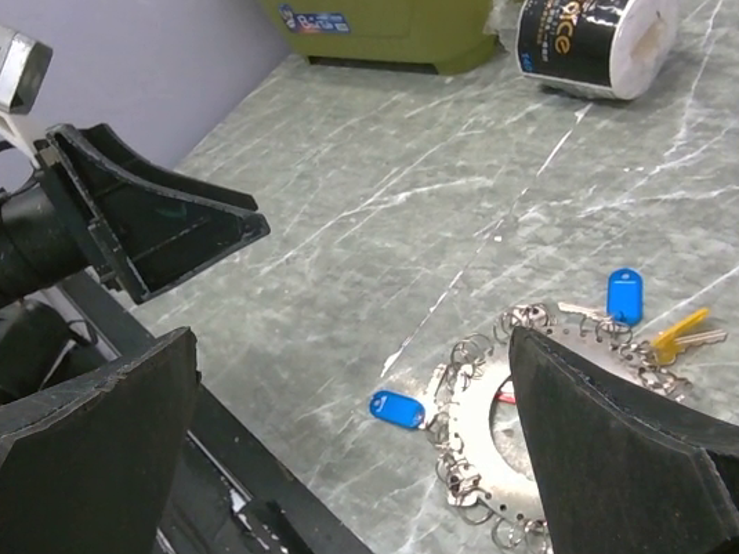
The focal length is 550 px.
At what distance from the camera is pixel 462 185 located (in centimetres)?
52.3

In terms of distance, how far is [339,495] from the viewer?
39.1 cm

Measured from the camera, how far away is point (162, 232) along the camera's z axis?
0.301 metres

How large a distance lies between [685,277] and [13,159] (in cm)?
74.3

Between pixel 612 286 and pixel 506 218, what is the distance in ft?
0.380

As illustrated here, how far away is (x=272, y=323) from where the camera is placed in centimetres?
51.8

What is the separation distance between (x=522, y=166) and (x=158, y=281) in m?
0.346

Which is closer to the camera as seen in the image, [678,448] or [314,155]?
[678,448]

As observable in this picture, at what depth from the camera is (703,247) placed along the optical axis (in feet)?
1.272

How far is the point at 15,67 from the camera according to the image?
285mm

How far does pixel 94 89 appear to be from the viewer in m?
0.710

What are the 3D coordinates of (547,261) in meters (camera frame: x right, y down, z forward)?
(0.143, -0.012, 0.434)

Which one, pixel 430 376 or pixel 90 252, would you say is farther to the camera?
pixel 430 376

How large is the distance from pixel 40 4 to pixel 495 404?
0.685m

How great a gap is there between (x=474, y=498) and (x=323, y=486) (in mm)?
113

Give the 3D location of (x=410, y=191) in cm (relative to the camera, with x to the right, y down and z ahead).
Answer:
(4.2, -8.6, 54.8)

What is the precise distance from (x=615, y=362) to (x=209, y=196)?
0.309 m

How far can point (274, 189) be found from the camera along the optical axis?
648mm

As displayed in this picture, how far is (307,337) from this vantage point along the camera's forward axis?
0.491m

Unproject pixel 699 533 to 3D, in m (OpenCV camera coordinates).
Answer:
(0.039, 0.031, 0.064)

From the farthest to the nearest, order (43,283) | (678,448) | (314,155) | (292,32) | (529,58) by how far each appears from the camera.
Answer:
(292,32)
(314,155)
(529,58)
(43,283)
(678,448)

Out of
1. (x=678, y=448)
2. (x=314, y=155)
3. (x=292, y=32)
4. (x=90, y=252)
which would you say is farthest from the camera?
(x=292, y=32)

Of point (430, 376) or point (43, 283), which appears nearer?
point (43, 283)
